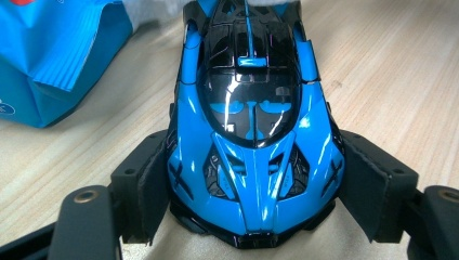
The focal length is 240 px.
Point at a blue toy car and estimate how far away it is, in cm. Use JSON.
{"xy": [256, 147], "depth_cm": 8.8}
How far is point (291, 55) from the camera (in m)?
0.103
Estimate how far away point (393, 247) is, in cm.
8.7
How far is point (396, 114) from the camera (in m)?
0.125
